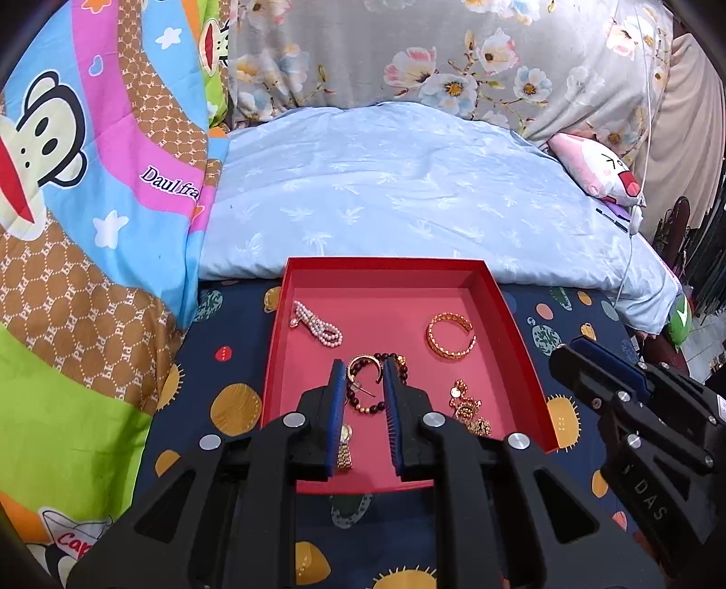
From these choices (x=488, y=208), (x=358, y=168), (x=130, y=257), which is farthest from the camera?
(x=358, y=168)

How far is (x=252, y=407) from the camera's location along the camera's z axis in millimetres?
234

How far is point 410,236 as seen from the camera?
0.377m

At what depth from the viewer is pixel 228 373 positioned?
0.843 ft

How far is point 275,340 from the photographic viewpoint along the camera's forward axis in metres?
0.239

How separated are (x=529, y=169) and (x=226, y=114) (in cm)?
100.5

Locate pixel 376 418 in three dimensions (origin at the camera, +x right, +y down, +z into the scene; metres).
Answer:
(0.012, 0.114, 0.237)

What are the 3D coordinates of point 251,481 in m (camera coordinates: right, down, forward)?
(-0.025, 0.043, 0.049)

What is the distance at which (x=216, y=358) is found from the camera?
0.267 metres

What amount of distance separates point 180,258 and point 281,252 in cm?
13.2

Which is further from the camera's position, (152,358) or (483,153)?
(483,153)

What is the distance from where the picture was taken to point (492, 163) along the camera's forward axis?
2.207ft

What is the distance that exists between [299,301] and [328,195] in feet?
0.662

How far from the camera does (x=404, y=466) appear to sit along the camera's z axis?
0.210 feet

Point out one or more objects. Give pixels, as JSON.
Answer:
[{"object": "shiny gold-metal bangle", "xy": [449, 336]}, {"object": "pearly bead strand", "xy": [316, 322]}]

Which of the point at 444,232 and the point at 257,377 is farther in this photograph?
the point at 444,232

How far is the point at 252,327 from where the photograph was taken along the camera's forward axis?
29.8 centimetres

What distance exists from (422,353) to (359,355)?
0.224 feet
